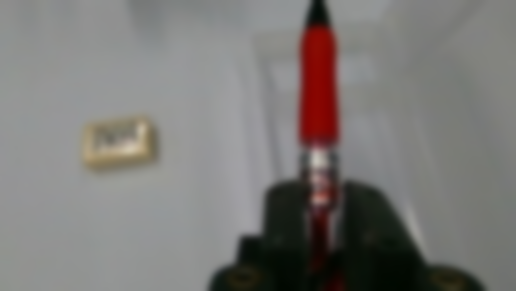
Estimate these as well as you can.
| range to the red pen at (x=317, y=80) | 10 centimetres |
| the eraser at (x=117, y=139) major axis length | 3 centimetres |
